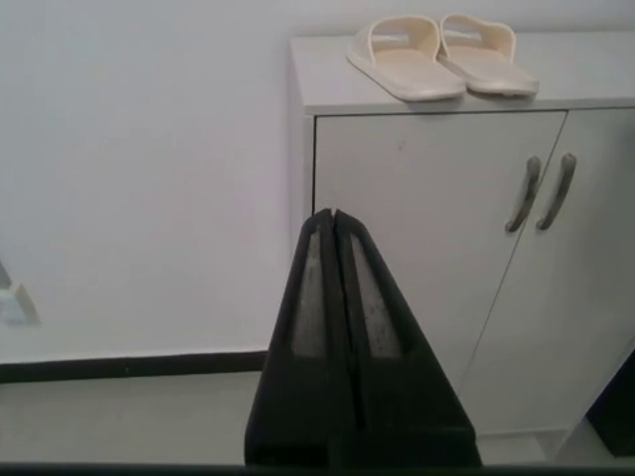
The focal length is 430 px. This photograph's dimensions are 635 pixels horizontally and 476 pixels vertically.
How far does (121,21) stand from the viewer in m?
0.427

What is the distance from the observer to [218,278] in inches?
24.57

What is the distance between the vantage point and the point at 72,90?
455mm

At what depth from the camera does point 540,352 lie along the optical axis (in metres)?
0.489

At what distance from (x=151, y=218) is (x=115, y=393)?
34.1 cm

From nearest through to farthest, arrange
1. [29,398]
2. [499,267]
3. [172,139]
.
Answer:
[499,267] < [172,139] < [29,398]

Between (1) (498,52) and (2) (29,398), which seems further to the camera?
(2) (29,398)

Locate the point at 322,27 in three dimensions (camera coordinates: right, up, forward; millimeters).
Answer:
(4, 224, 457)

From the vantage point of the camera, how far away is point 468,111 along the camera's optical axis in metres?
0.308

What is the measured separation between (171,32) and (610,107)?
40.2 centimetres

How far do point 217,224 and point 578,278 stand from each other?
0.417 m

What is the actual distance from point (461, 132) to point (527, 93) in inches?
1.91

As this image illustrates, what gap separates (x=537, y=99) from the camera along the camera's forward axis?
1.022 feet

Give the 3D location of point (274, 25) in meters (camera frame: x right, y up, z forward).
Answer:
(-0.046, 0.223, 0.450)

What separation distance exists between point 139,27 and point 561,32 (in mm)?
464

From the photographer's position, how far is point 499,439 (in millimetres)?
697

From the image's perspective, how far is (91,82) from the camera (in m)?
0.453

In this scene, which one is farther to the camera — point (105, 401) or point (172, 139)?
point (105, 401)

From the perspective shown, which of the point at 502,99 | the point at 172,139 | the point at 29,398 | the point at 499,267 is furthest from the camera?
the point at 29,398

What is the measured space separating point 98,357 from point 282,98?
520 mm

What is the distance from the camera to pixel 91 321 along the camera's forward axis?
0.644 meters

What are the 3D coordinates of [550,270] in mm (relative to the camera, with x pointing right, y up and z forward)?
(219, -31, 414)
